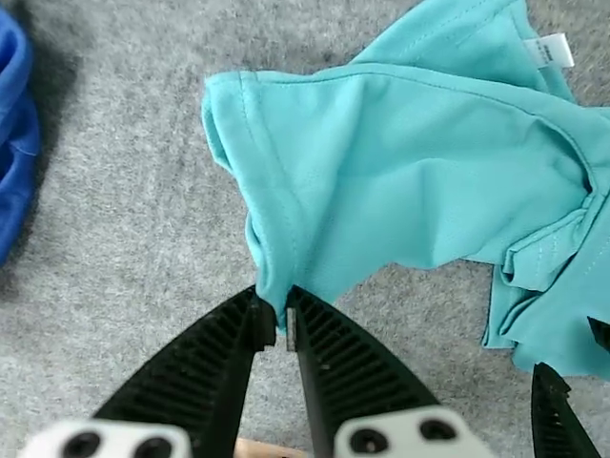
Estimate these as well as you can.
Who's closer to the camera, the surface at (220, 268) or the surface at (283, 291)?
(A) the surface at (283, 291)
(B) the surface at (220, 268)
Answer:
(A) the surface at (283, 291)
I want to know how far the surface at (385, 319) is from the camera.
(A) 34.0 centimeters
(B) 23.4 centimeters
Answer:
(B) 23.4 centimeters
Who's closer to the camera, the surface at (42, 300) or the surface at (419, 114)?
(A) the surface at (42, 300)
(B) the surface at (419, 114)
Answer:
(B) the surface at (419, 114)
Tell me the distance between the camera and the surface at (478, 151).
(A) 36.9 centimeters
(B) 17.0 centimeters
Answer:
(B) 17.0 centimeters
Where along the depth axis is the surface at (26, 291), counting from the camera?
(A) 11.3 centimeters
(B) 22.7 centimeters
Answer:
(B) 22.7 centimeters
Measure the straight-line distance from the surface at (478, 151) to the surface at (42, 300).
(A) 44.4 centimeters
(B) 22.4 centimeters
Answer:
(B) 22.4 centimeters
